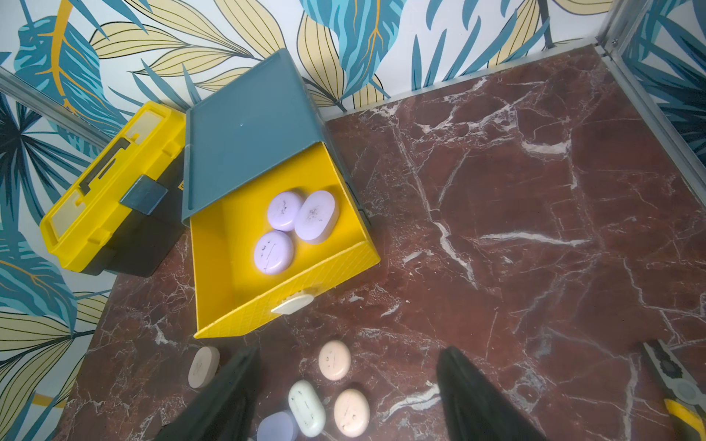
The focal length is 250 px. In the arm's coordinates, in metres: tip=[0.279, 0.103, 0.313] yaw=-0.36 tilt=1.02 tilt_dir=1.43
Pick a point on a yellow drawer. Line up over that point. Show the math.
Yellow drawer: pixel (239, 294)
Going straight down, the gripper lands at: (420, 367)
Offset right in the picture ≈ -0.190 m
Offset up in the picture ≈ 0.070 m
Picture right, in the arm's axes = (cos(yaw), sin(yaw)) = (cos(-0.36), sin(-0.36)) = (0.936, -0.352)
Picture up, in the arm's axes = (-sin(yaw), cos(yaw)) = (0.352, 0.936)
Move = offset right × picture right + offset up × picture up = -0.190 × (0.936, -0.352) + 0.070 × (0.352, 0.936) = (-0.153, 0.132) m
Target = tip + move = (0.279, 0.103) + (-0.153, 0.132) = (0.126, 0.235) m
Length of the move = √((-0.153)² + 0.132²) = 0.202 m
Lined up to begin with (within 0.02 m)? 0.202 ≥ 0.02, so no
